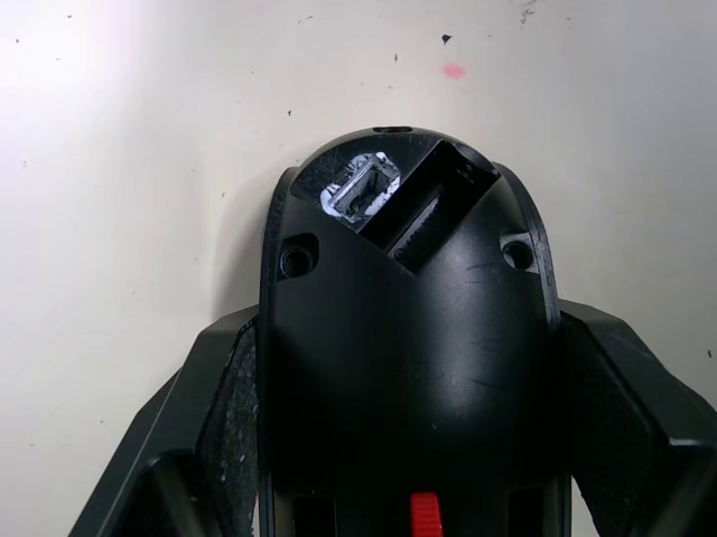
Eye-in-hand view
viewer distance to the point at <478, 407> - 8 centimeters
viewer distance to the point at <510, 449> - 8 centimeters
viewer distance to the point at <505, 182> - 9 centimeters
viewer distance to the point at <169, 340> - 10 centimeters
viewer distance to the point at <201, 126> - 12 centimeters
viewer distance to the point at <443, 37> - 12 centimeters
